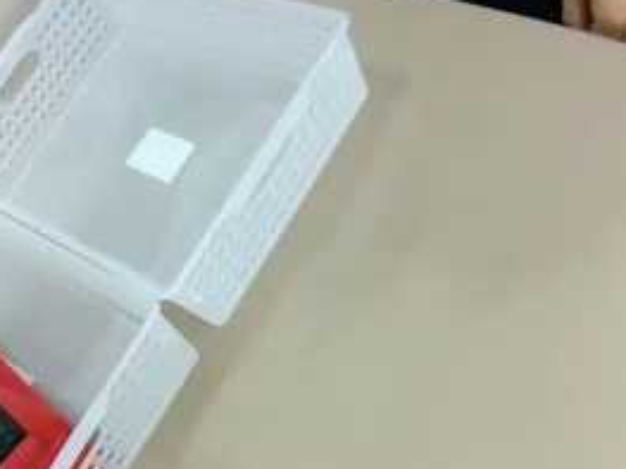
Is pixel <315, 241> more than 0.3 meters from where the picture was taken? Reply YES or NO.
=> YES
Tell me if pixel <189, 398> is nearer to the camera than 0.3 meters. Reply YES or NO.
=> NO
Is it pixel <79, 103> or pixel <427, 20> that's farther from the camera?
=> pixel <79, 103>
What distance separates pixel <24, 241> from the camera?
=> approximately 0.602 meters
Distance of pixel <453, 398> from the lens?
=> approximately 0.470 meters
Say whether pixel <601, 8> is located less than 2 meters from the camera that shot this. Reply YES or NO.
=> YES
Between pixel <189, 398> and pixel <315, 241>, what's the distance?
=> approximately 0.128 meters
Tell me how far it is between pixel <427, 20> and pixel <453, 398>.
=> approximately 0.277 meters
